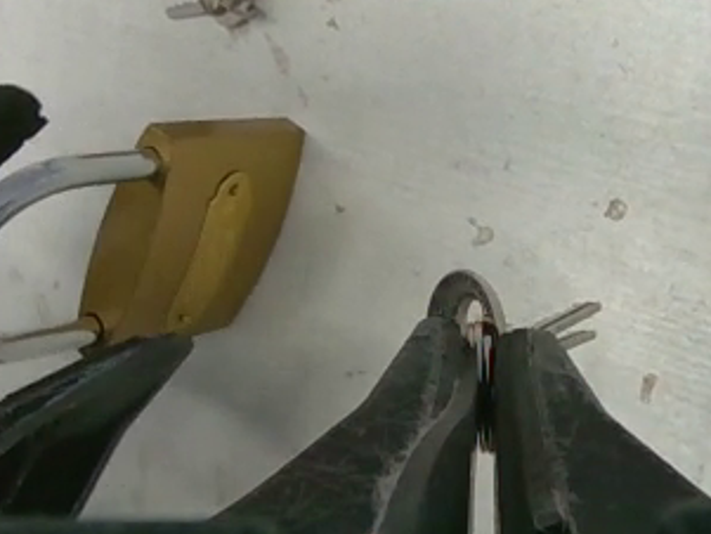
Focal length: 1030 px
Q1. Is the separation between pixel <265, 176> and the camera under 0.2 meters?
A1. Nope

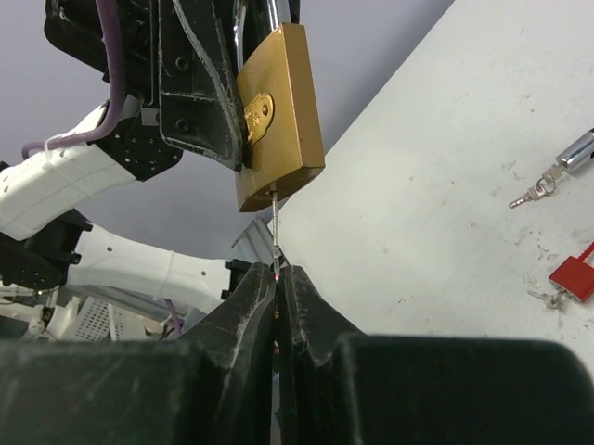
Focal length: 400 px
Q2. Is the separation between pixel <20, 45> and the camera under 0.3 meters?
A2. Nope

